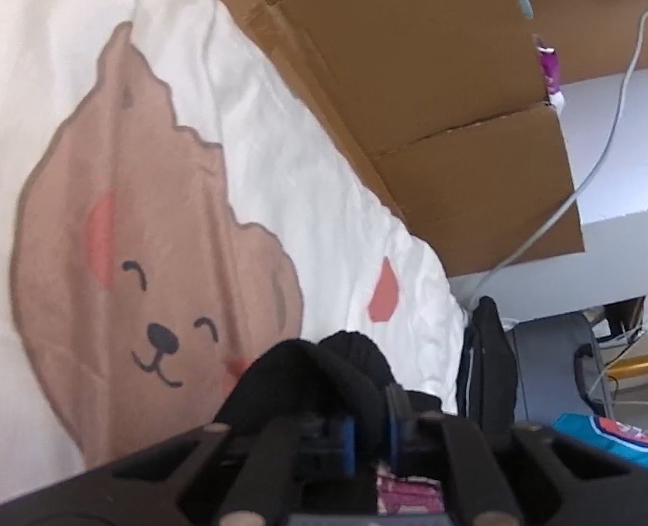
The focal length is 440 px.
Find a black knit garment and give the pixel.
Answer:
(310, 379)

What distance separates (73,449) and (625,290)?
75.0cm

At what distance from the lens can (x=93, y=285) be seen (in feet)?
0.423

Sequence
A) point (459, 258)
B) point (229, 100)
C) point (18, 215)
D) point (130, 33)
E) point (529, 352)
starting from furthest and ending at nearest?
point (529, 352) → point (459, 258) → point (229, 100) → point (130, 33) → point (18, 215)

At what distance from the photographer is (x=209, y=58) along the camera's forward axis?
22.3 cm

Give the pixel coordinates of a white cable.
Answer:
[610,138]

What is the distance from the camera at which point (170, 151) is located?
0.605ft

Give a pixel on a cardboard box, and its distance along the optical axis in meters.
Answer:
(421, 76), 0.391 meters

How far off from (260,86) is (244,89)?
2.0 centimetres

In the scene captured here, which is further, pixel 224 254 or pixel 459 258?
pixel 459 258

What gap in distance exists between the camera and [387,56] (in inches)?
15.01

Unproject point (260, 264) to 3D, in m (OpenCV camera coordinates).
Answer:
(-0.034, 0.001, 0.230)

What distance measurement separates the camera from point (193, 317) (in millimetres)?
179

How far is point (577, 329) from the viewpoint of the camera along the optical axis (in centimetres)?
87.5

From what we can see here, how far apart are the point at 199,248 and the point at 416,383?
281 mm

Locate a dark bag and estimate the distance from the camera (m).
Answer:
(486, 356), 0.541 m

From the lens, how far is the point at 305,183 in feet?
0.975

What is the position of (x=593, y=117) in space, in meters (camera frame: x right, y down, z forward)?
(0.437, -0.253, 0.583)

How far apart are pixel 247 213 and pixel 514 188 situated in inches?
13.82

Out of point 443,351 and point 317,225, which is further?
point 443,351

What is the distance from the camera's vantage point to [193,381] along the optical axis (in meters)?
0.170
